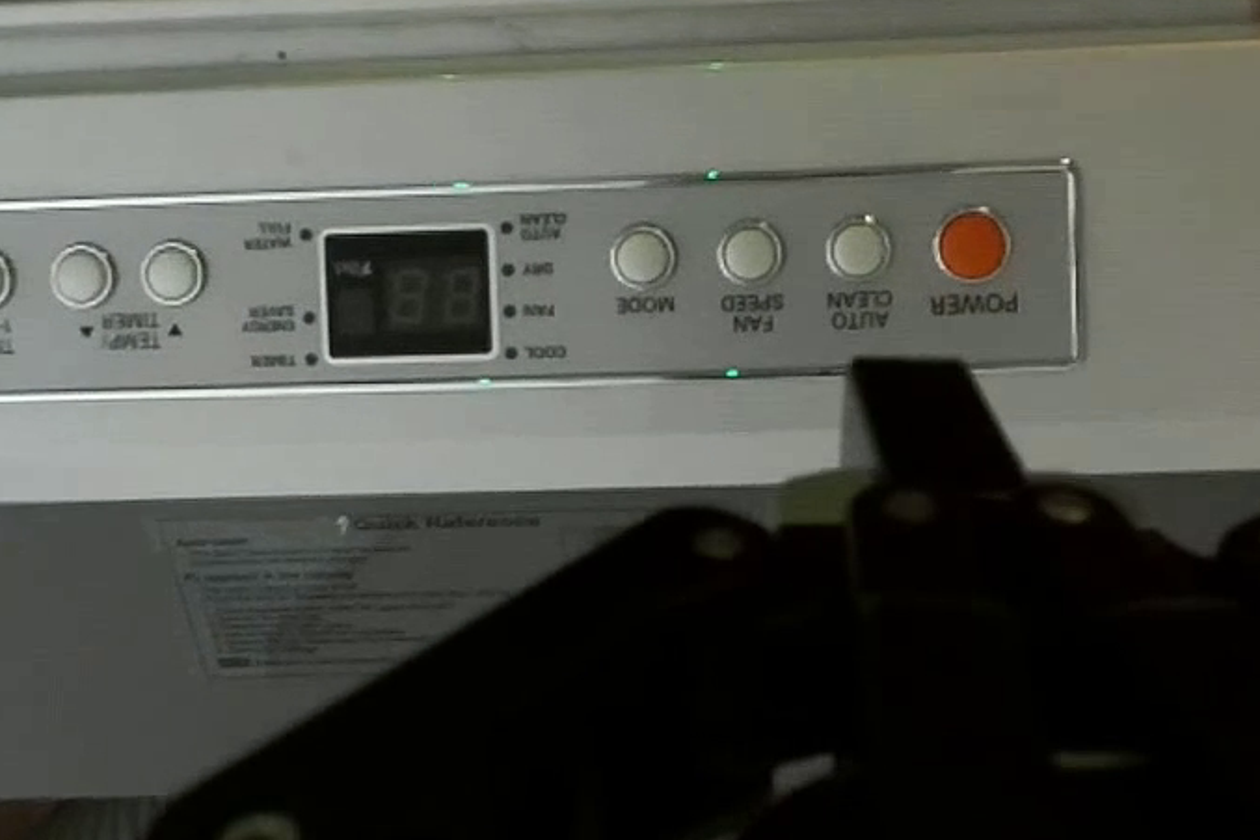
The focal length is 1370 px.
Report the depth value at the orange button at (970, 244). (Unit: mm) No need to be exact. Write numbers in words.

three hundred twenty-one millimetres

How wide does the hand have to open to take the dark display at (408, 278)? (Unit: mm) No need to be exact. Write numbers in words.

forty millimetres

